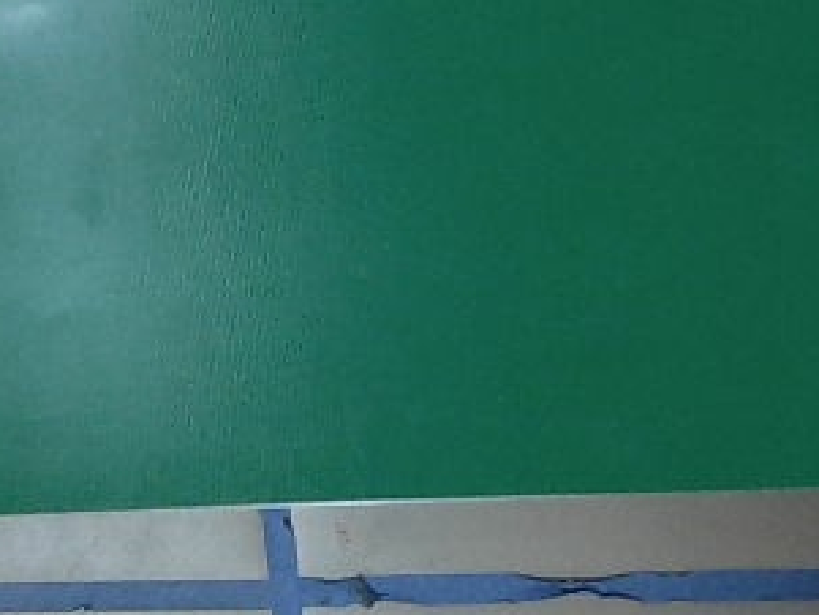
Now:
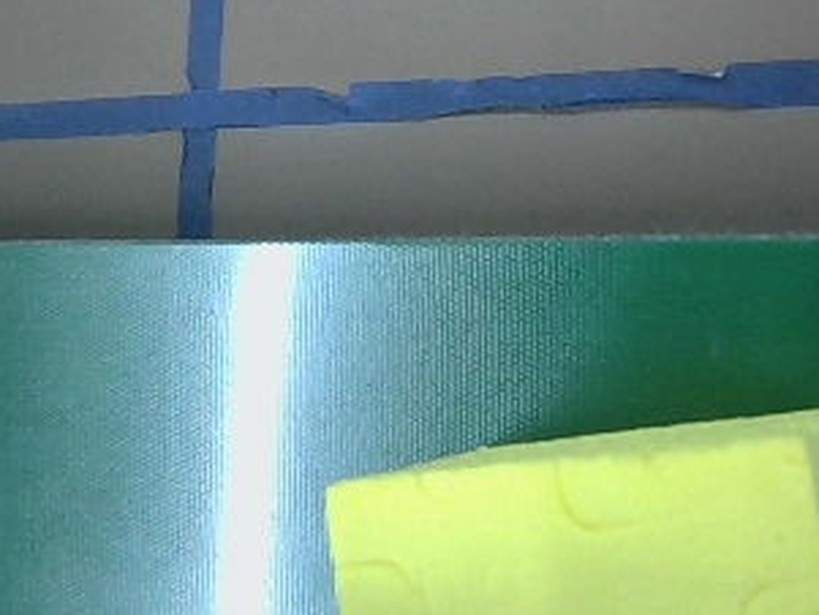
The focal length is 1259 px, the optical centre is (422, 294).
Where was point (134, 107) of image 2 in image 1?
out of view
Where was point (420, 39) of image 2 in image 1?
out of view
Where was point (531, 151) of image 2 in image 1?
out of view
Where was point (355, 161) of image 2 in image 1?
out of view
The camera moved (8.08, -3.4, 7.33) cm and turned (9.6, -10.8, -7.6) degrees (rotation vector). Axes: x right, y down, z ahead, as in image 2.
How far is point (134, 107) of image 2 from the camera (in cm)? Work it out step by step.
Match in image 1: out of view, so can't triangulate
Estimated depth ≈ 33.1 cm
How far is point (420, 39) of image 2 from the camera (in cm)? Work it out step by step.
Match in image 1: out of view, so can't triangulate
Estimated depth ≈ 30.3 cm
